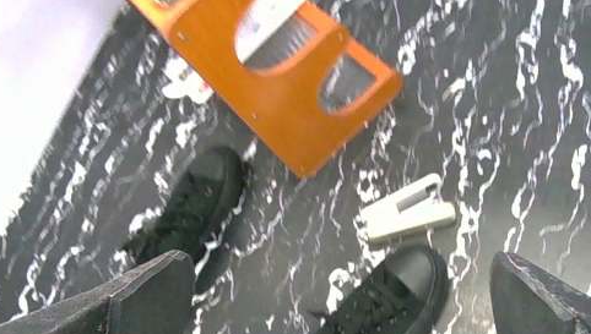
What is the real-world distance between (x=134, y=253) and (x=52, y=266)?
0.170 meters

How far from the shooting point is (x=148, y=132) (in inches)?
33.89

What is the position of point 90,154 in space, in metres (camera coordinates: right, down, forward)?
(-0.320, -0.017, 0.889)

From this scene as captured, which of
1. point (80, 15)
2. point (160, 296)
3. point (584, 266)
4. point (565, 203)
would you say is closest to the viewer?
point (160, 296)

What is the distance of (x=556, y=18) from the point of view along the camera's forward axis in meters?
0.665

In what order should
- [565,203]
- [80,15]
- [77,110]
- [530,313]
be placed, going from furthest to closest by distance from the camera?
[80,15]
[77,110]
[565,203]
[530,313]

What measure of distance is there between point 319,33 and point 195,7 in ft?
0.503

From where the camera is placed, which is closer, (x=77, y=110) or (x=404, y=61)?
(x=404, y=61)

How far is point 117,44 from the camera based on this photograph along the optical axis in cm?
98.1

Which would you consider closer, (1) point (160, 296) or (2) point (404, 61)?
(1) point (160, 296)

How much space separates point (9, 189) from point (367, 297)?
0.657 meters

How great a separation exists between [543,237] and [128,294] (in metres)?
0.542

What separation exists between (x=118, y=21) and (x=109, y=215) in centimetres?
38.5

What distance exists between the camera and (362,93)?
696 mm

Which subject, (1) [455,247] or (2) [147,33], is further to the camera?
(2) [147,33]

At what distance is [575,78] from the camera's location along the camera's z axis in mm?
618

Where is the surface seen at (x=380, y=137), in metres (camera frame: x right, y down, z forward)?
(0.113, -0.038, 0.693)

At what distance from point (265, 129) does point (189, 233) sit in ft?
0.611

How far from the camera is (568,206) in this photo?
558 millimetres

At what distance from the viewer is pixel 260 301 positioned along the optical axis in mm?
660

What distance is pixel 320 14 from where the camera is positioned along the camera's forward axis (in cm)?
60.2

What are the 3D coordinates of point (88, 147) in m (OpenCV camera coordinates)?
(-0.325, -0.029, 0.898)

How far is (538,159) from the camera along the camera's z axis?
1.949ft
